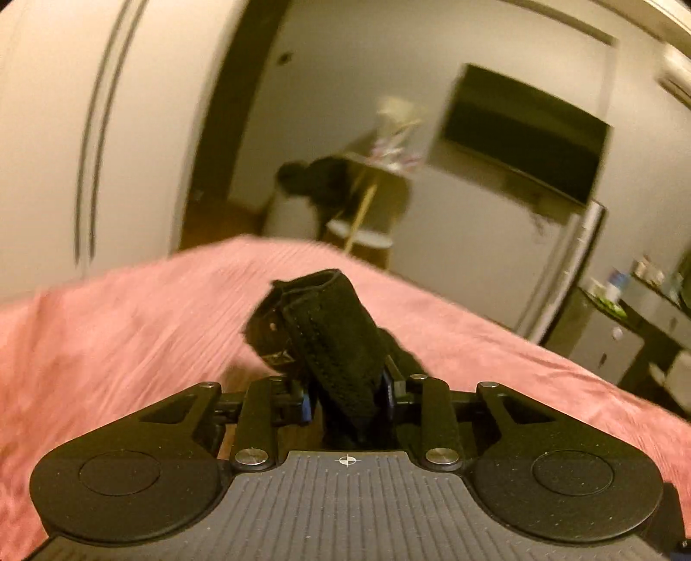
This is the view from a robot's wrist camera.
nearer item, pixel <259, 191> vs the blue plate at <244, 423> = Blue plate not found.
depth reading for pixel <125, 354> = 265 mm.
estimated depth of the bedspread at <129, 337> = 288 mm.
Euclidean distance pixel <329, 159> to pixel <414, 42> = 904 mm.
